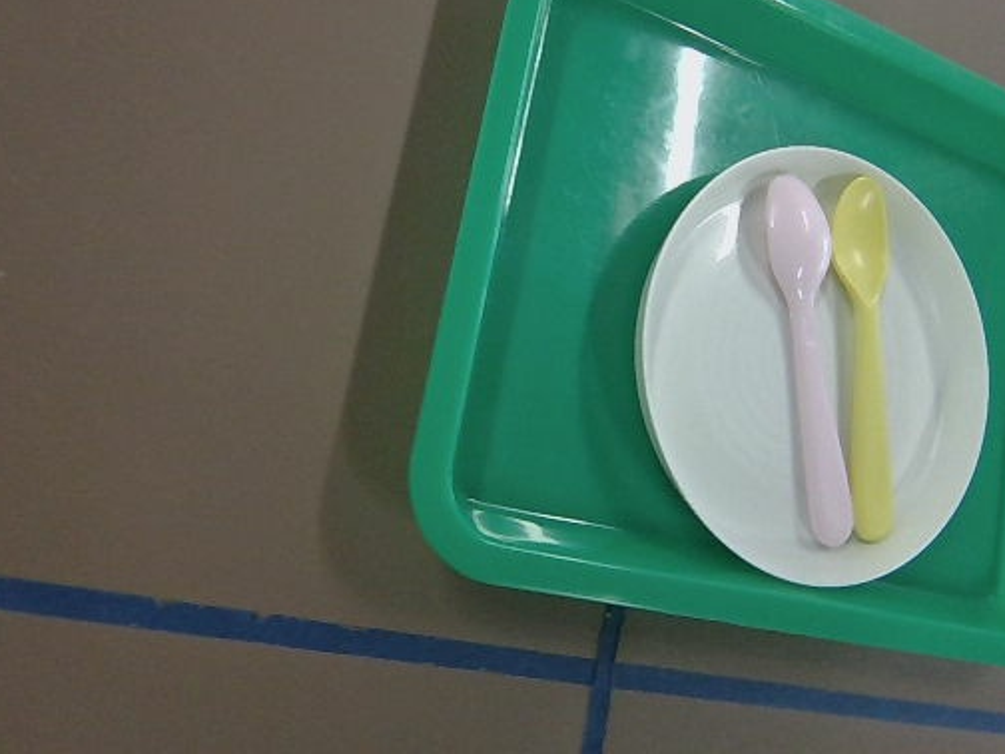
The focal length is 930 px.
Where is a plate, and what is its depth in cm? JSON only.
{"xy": [714, 379], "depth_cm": 38.6}
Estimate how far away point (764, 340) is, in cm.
39.9
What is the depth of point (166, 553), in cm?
30.2
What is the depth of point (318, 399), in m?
0.326
